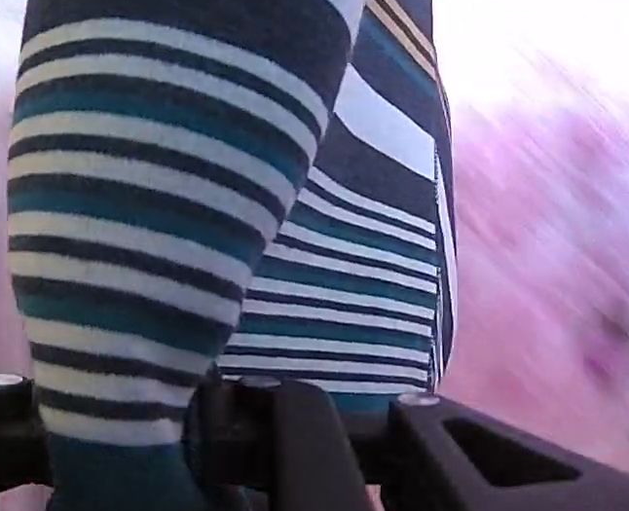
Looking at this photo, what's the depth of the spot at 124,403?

3.6 in.

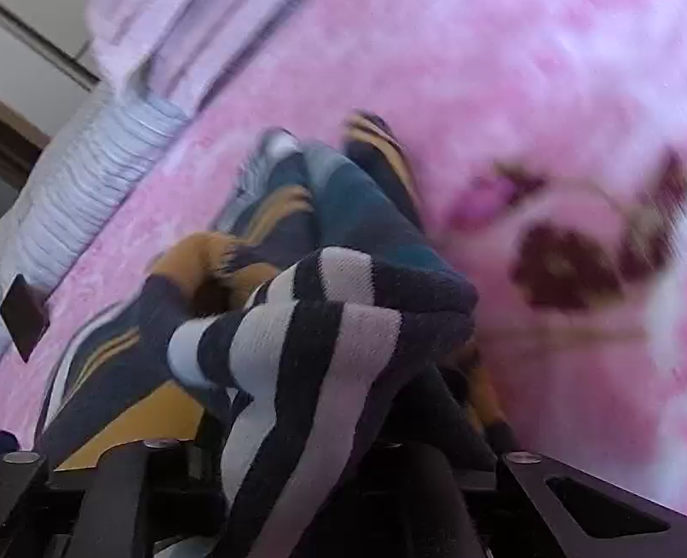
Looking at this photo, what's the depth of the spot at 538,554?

2.7 in.

